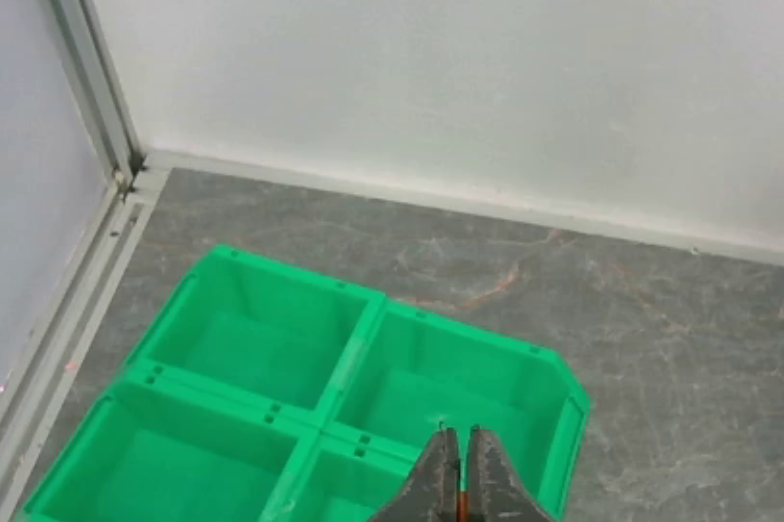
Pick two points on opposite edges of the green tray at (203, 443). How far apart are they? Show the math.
Real span ≈ 36.4 cm
Edge pixels: (91, 412), (588, 412)
Span in pixels = 588 − 91 = 497 px
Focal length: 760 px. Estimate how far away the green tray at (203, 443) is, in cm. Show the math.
Depth = focal length × real span ÷ span in pixels = 760 × 36.4 ÷ 497 = 55.7 cm
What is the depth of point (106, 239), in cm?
69.6
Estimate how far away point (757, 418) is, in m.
0.65
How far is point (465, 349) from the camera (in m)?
0.58
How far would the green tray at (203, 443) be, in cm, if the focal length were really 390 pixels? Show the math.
Depth = focal length × real span ÷ span in pixels = 390 × 36.4 ÷ 497 = 28.6 cm
